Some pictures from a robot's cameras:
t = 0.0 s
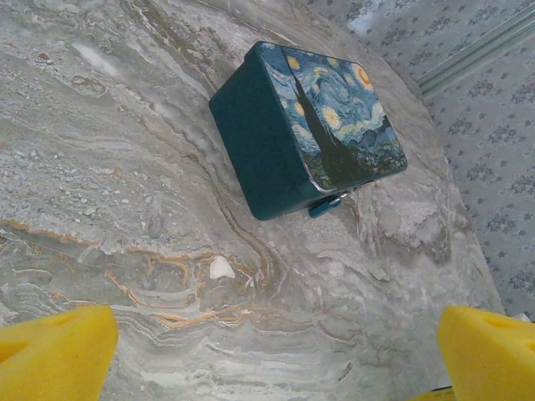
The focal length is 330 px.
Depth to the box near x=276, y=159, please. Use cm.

Roughly 24.9cm

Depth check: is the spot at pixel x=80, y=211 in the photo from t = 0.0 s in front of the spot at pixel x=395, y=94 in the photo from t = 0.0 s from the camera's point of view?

Yes

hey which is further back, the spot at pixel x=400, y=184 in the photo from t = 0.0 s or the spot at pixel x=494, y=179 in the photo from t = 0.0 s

The spot at pixel x=494, y=179 in the photo from t = 0.0 s

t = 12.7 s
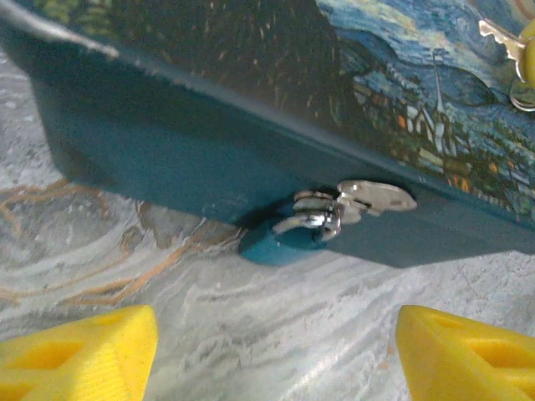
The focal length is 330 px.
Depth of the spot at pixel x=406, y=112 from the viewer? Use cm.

Roughly 8.1cm

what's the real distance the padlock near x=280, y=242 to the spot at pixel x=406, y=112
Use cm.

Roughly 5.3cm

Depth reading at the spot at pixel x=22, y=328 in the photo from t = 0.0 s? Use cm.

Roughly 7.5cm

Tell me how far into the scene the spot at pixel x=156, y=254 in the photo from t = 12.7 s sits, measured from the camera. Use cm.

Roughly 11.6cm

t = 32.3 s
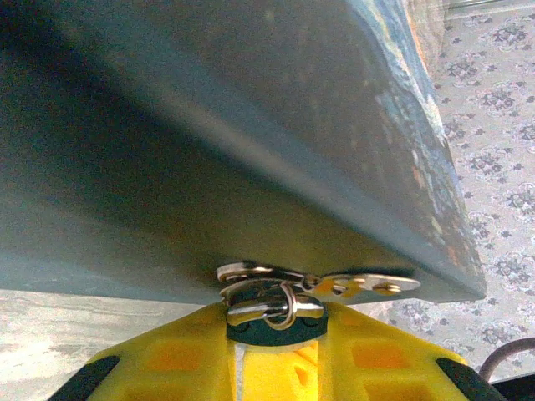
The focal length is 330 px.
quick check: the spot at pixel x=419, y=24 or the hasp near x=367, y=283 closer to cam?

The hasp near x=367, y=283

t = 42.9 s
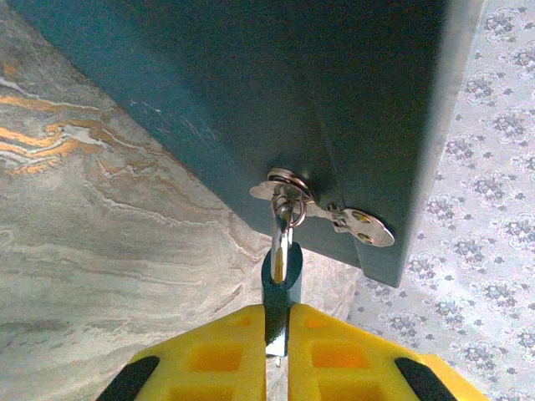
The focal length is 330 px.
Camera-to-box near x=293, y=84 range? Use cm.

Roughly 4.5cm

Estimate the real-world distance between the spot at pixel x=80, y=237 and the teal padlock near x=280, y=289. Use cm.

Roughly 5.4cm

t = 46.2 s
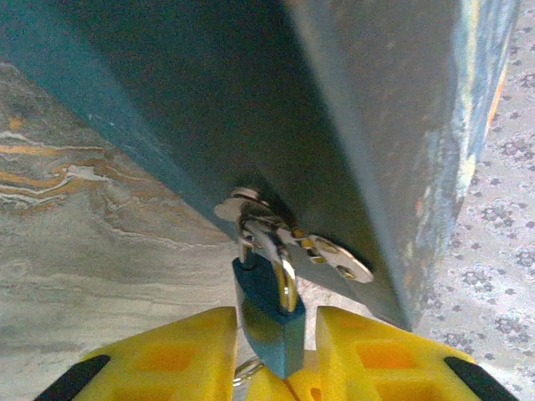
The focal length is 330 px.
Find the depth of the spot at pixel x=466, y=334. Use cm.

Roughly 56.8cm

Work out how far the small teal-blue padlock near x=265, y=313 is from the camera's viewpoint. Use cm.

Roughly 8.7cm

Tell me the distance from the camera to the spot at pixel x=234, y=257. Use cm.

Roughly 14.5cm

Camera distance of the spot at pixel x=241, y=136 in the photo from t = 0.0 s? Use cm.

Roughly 27.2cm

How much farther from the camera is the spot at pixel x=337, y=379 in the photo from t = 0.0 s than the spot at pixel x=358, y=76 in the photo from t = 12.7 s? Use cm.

20.0cm

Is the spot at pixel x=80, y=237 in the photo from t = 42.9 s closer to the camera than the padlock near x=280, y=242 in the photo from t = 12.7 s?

Yes

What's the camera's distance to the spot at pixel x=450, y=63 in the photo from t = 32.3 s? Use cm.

Roughly 62.3cm

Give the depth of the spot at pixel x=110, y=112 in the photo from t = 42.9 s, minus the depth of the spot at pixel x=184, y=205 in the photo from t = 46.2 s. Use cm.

-3.2cm

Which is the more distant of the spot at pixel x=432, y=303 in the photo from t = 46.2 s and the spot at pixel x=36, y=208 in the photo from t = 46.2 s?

The spot at pixel x=432, y=303 in the photo from t = 46.2 s

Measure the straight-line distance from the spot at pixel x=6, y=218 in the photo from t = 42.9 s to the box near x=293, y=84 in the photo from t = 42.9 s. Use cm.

Roughly 6.7cm

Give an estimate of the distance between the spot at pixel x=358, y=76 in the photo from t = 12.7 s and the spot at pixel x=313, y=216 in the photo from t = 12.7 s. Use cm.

Roughly 3.8cm

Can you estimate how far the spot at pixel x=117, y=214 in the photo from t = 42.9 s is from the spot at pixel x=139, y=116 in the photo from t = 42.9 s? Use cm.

Roughly 2.9cm

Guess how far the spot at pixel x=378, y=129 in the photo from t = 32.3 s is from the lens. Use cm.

Roughly 6.4cm

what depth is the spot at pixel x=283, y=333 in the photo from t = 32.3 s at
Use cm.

Roughly 8.6cm

